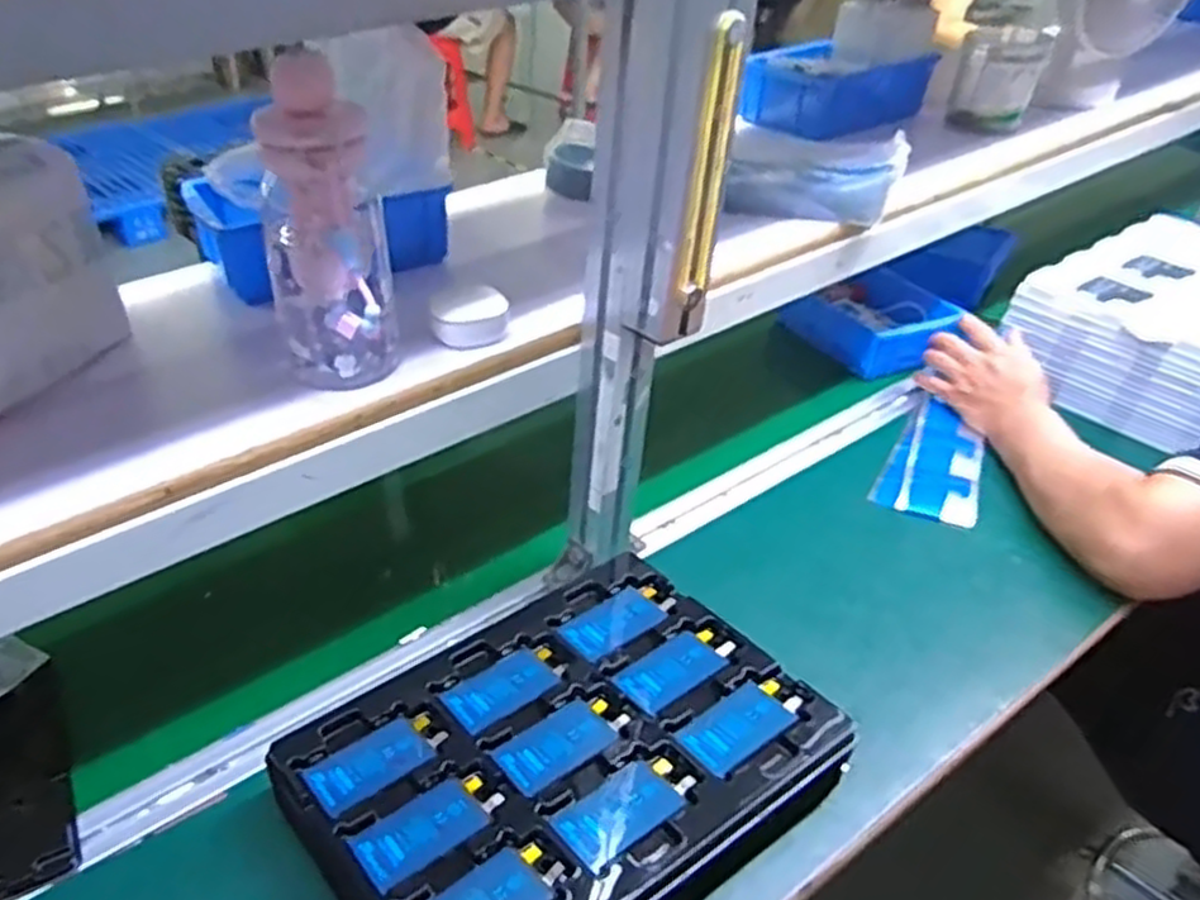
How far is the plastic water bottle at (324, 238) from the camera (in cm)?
54.6
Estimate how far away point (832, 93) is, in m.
0.97
